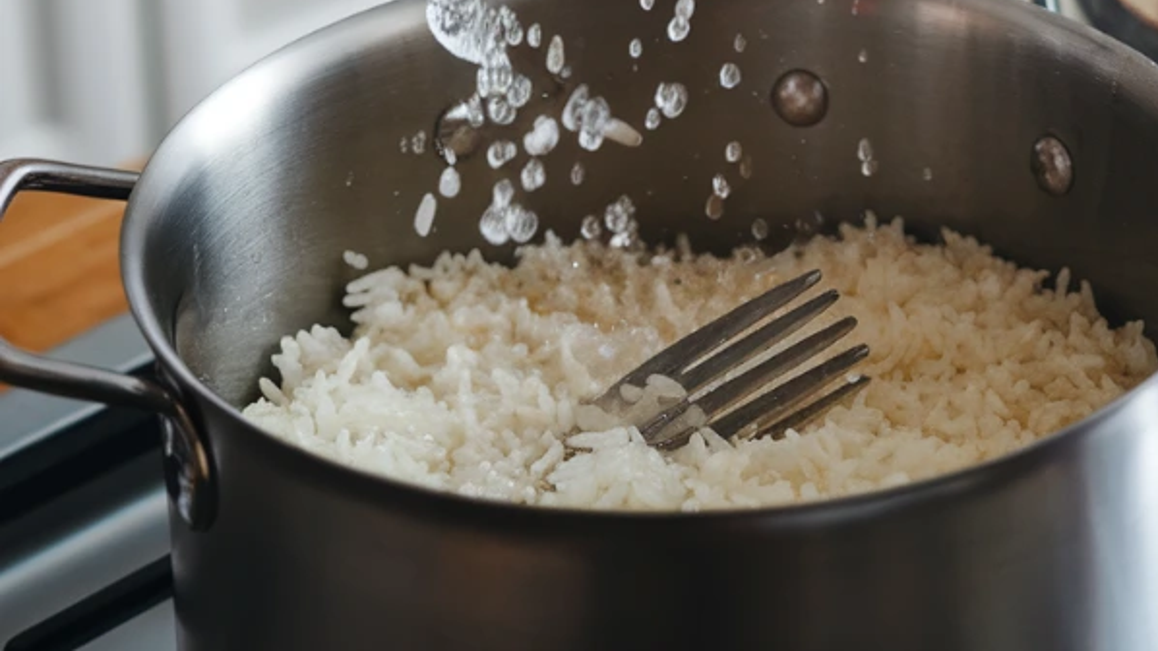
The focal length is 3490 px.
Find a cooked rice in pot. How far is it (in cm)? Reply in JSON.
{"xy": [610, 309], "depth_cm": 83.5}
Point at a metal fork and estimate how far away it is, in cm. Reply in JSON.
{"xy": [752, 384], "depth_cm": 77.7}
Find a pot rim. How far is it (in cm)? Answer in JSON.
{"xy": [717, 516], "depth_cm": 61.8}
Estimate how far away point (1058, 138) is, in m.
0.805
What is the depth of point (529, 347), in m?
0.819
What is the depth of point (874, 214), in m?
0.854
